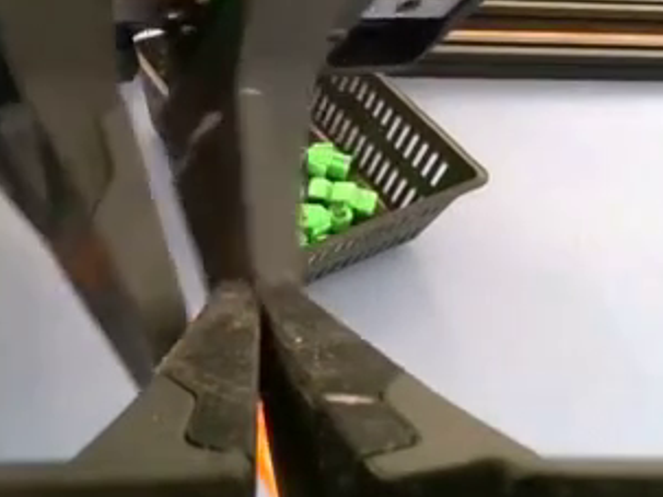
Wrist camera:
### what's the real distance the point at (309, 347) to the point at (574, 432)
27.3 cm

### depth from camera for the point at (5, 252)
31.0 cm

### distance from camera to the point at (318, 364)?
8.0 cm

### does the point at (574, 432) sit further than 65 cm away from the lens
no

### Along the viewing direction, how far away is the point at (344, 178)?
38.6 cm

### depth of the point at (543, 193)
42.1 cm

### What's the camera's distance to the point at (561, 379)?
34.5 cm

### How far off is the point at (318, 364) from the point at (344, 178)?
31.1 cm

